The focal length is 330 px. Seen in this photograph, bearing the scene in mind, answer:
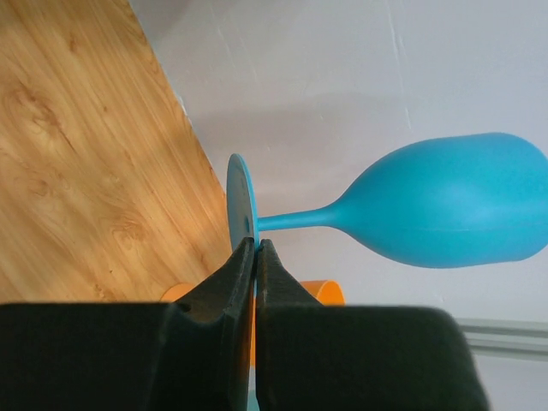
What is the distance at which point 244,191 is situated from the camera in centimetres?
15.4

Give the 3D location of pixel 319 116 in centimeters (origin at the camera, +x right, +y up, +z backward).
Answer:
(4.9, 8.8, -33.7)

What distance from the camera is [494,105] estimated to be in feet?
0.915

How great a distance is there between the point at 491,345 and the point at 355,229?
0.334 m

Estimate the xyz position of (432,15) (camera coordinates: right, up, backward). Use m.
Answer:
(0.127, 0.147, -0.259)

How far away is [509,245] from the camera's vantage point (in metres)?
0.171

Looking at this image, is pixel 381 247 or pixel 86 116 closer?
pixel 381 247

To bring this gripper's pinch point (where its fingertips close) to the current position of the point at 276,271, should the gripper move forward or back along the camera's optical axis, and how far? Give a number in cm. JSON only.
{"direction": "back", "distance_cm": 4.6}

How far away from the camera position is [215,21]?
318 mm

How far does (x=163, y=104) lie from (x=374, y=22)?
0.225m

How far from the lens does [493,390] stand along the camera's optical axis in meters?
0.358

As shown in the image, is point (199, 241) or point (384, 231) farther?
point (199, 241)

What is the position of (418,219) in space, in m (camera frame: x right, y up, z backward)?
(0.073, -0.008, -0.166)

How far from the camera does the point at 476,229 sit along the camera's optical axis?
0.164 m

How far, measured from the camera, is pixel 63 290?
24.9 cm

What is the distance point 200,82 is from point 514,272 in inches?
15.69

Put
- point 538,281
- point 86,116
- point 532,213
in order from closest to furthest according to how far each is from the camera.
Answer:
point 532,213, point 86,116, point 538,281

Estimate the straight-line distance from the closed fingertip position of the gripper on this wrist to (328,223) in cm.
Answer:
5.1

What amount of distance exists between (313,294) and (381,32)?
222 millimetres

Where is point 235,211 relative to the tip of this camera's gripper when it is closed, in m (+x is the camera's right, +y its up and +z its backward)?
(-0.014, 0.015, -0.034)

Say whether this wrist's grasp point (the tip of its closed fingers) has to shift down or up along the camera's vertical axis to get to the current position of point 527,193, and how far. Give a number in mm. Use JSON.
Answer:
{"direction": "up", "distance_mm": 25}

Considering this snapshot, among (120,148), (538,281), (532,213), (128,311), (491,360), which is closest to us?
(128,311)

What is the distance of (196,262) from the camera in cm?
37.7

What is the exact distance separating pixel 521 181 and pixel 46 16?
1.141 ft

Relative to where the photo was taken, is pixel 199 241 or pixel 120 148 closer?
pixel 120 148

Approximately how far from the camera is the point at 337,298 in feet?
0.958

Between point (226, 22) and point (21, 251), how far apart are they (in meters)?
0.258
